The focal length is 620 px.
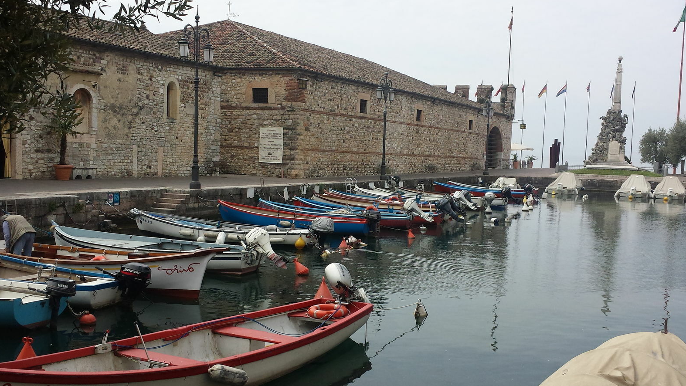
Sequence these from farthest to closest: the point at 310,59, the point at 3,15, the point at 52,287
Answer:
the point at 310,59
the point at 52,287
the point at 3,15

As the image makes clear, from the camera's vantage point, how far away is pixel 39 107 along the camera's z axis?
6.23 meters

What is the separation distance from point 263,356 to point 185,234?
901 cm

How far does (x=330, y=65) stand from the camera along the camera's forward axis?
31.8 m

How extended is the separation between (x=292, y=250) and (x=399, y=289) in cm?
470

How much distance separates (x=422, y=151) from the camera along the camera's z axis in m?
38.8

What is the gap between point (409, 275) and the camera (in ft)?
47.3

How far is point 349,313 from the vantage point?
29.7 ft

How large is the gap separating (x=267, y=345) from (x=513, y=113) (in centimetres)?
4769

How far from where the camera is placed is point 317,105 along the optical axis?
94.2 ft

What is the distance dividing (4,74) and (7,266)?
5.78 meters

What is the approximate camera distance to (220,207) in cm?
1914

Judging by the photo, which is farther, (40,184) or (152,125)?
(152,125)

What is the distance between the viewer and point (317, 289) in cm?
1248

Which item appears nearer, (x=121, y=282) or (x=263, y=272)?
(x=121, y=282)

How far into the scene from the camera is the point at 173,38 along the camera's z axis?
97.0ft

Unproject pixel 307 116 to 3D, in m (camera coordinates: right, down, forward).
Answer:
(-1.59, -3.41, 28.00)

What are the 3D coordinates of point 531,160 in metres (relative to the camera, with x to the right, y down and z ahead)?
(18.86, -3.19, 62.25)

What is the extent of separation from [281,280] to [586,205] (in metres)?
25.3

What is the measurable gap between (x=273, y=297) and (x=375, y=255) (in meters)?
5.45

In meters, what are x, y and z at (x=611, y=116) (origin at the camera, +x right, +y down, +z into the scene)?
(19.98, -5.69, 46.45)

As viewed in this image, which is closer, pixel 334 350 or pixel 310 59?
pixel 334 350

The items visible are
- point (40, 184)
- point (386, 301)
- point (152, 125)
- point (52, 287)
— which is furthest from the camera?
point (152, 125)
